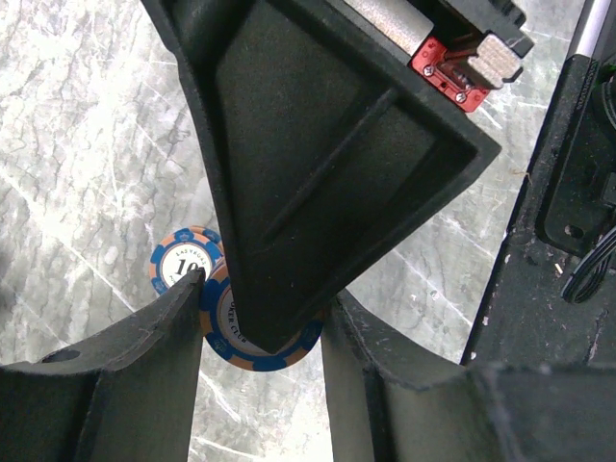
Which one is less deep in the scene, pixel (143, 395) or pixel (34, 309)?
Pixel (143, 395)
Which is more close to camera, pixel (182, 225) or pixel (386, 23)?
Pixel (386, 23)
Check: pixel (113, 96) nearer than 60cm to camera?
Yes
